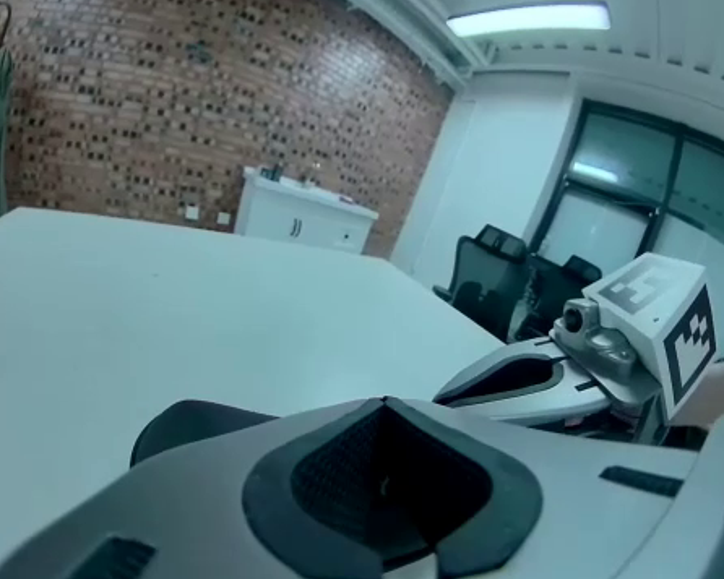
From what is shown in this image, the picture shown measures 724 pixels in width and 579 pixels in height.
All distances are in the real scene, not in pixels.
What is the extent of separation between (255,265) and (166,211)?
1760mm

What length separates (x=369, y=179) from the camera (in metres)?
2.270

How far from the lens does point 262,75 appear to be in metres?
1.351

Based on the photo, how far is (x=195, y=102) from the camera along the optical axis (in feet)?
4.058

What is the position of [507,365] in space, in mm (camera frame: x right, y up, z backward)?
(99, -54, -150)

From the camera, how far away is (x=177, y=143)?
4.315ft

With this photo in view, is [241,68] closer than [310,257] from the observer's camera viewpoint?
No

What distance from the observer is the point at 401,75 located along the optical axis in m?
1.841

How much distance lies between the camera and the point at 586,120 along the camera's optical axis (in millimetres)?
1434

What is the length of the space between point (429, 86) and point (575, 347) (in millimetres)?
2917

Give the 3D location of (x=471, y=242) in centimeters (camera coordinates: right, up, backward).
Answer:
(67.3, 28.8, -141.0)

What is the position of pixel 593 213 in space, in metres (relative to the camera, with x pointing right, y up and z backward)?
(1.948, 0.633, -1.524)

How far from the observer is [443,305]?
493 millimetres

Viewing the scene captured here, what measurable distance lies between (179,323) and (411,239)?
2.646 metres

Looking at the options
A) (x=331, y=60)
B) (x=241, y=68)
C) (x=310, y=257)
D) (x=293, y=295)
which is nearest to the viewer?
(x=293, y=295)

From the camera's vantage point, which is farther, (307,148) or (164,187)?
(307,148)

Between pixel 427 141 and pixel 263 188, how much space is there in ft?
6.320

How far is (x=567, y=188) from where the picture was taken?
168.4 cm

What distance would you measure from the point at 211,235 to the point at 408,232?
8.243 feet

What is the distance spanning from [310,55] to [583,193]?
252.8 centimetres

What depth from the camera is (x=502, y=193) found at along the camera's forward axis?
187.3 cm

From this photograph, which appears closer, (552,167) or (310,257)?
(310,257)

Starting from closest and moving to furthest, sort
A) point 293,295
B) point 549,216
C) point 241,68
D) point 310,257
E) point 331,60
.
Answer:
point 293,295 < point 310,257 < point 241,68 < point 331,60 < point 549,216
